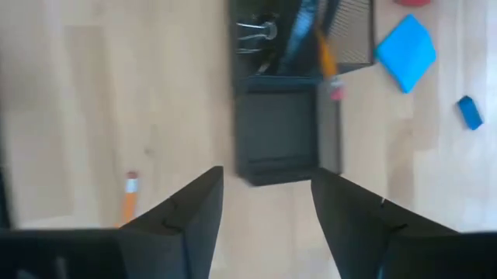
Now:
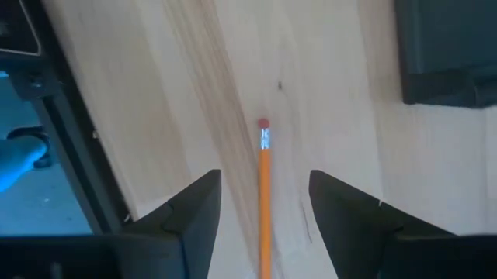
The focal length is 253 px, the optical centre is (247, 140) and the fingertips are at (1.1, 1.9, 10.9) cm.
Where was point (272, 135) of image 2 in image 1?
[137, 184]
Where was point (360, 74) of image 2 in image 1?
[206, 150]
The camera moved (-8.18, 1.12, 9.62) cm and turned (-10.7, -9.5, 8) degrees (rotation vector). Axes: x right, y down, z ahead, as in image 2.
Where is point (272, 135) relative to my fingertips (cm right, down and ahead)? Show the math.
In image 1: (137, 184)
Lens distortion: small
Corrected for the turn = (137, 184) rotated by (10.7, 9.5, -8) degrees = (189, 146)
Shift in x = 189 − 272 = -83 px
Pixels from centre = 189 − 247 = -58 px
Depth = (focal length × move right − pixels from centre × move ahead) / shift = (253 × (-8.18) − (-58) × 9.62) / (-83) = (-2069.54 − (-557.96)) / (-83) = -1511.58 / (-83) = 18.2 cm
Right of the camera = (x − centre x) × depth / focal length = (272 − 247) × 18.2 / 253 = 1.8 cm
Down from the camera = (y − centre y) × depth / focal length = (135 − 140) × 18.2 / 253 = -0.4 cm
From the fingertips = (right, down, depth) − fingertips = (1.8, -0.4, 18.2) − (1.1, 1.9, 10.9) = (0.7, -2.3, 7.3) cm
Would the fingertips close on that exact spot? no
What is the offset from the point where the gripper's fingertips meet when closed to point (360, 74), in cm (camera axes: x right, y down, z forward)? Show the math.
In image 1: (206, 150)
Lens distortion: small
Corrected for the turn = (206, 150) rotated by (10.7, 9.5, -8) degrees = (247, 105)
Shift in x = 247 − 360 = -113 px
Pixels from centre = 247 − 247 = 0 px
Depth = (focal length × move right − pixels from centre × move ahead) / shift = (253 × (-8.18) − 0 × 9.62) / (-113) = (-2069.54 − 0) / (-113) = -2069.54 / (-113) = 18.3 cm
Right of the camera = (x − centre x) × depth / focal length = (360 − 247) × 18.3 / 253 = 8.2 cm
Down from the camera = (y − centre y) × depth / focal length = (74 − 140) × 18.3 / 253 = -4.8 cm
From the fingertips = (right, down, depth) − fingertips = (8.2, -4.8, 18.3) − (1.1, 1.9, 10.9) = (7.1, -6.7, 7.4) cm
Would the fingertips close on that exact spot? no
